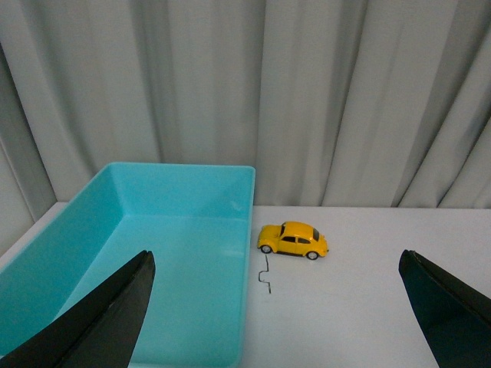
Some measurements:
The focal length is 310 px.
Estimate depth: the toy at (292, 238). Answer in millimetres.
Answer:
451 millimetres
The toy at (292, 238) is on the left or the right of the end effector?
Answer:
right
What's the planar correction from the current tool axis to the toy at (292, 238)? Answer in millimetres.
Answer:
right by 61 millimetres, then down by 219 millimetres
